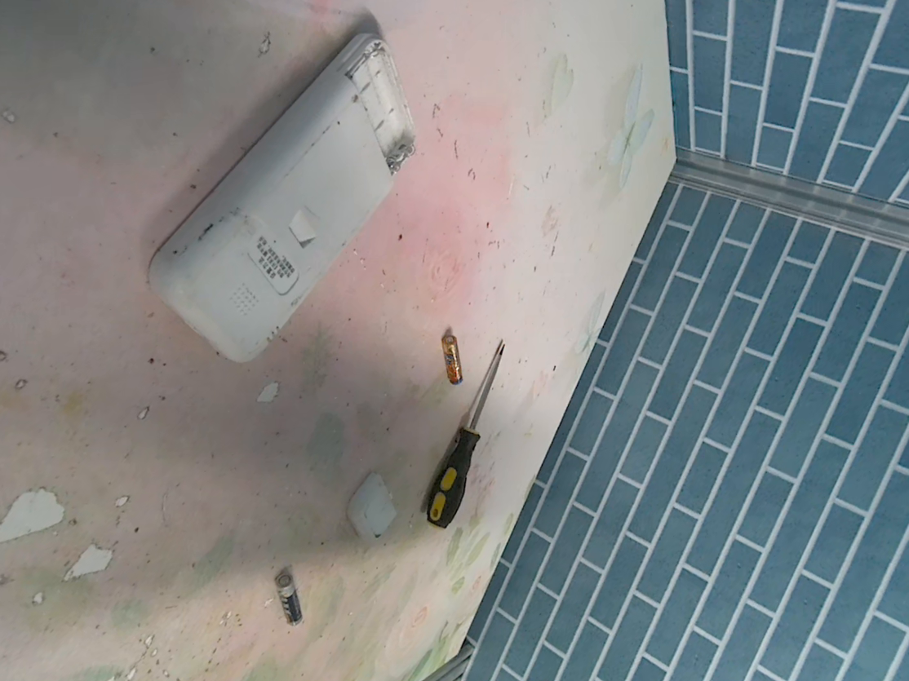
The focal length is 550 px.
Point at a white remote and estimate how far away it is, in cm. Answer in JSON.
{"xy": [290, 205], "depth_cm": 21.4}
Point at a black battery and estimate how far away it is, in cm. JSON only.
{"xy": [290, 594], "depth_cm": 33.6}
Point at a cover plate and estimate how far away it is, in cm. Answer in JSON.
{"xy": [371, 507], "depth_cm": 37.8}
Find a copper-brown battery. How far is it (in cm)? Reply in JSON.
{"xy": [452, 358], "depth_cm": 40.2}
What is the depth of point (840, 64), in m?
0.51
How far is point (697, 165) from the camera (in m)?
0.77
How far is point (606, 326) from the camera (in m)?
0.82
